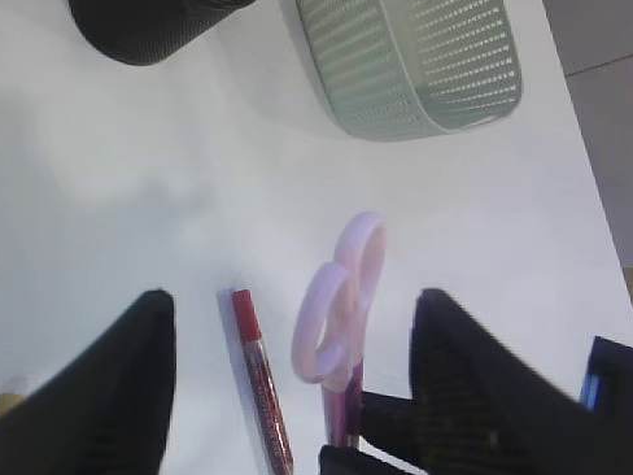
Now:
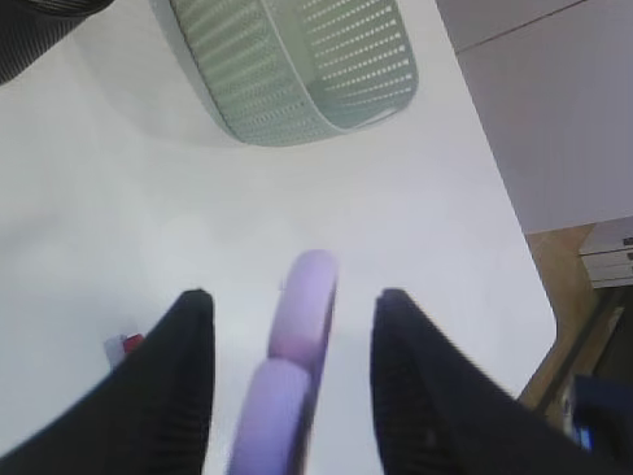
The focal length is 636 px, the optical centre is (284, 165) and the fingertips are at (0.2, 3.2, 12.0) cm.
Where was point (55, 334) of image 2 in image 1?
[177, 279]
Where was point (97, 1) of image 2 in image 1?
out of view
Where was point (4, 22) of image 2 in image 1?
[170, 9]
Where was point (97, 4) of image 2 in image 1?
[245, 0]
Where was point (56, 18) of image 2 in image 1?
[211, 9]
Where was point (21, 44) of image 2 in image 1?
[177, 29]
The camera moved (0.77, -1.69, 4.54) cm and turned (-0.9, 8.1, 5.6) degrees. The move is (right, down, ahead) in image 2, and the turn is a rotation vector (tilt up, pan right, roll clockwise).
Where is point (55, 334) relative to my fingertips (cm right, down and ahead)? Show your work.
Same point in image 1: (177, 279)
Lens distortion: small
Corrected for the turn = (177, 279) rotated by (0.9, -8.1, -5.6) degrees = (94, 287)
Parallax in y = 287 - 334 = -47 px
Pixels from centre = 287 - 165 = 122 px
Depth = (focal length · move down - pixels from centre · move ahead) / parallax = (636 · (-1.69) - 122 · 4.54) / (-47) = (-1074.84 - 553.88) / (-47) = -1628.72 / (-47) = 34.7 cm
Right of the camera = (x - centre x) · depth / focal length = (55 - 284) · 34.7 / 636 = -12.5 cm
Down from the camera = (y - centre y) · depth / focal length = (334 - 165) · 34.7 / 636 = 9.2 cm
Offset = (right, down, depth) - fingertips = (-12.5, 9.2, 34.7) - (0.2, 3.2, 12.0) = (-12.7, 6.0, 22.7) cm
Between the fingers? no
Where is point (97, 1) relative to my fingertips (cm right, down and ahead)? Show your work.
Same point in image 1: out of view, so can't triangulate
Depth ≈ 29.9 cm
Right of the camera = (x - centre x) · depth / focal length = (97 - 284) · 29.9 / 636 = -8.8 cm
Down from the camera = (y - centre y) · depth / focal length = (1 - 165) · 29.9 / 636 = -7.7 cm
Offset = (right, down, depth) - fingertips = (-8.8, -7.7, 29.9) - (0.2, 3.2, 12.0) = (-9.0, -10.9, 17.9) cm
Between the fingers? no
